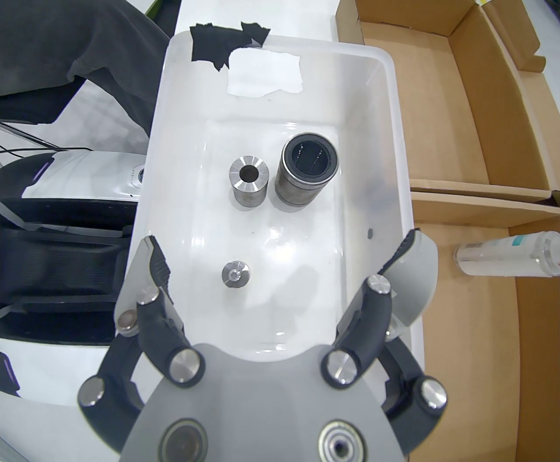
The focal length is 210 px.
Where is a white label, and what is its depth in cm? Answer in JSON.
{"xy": [262, 72], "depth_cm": 20.1}
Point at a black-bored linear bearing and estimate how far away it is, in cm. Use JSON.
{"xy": [306, 168], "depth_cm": 20.3}
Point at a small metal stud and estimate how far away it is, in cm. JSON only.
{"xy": [236, 273], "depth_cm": 20.5}
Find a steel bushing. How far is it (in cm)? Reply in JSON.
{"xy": [249, 179], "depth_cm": 20.3}
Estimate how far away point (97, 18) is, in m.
0.286
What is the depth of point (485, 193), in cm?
19.3
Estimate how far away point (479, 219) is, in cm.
22.8
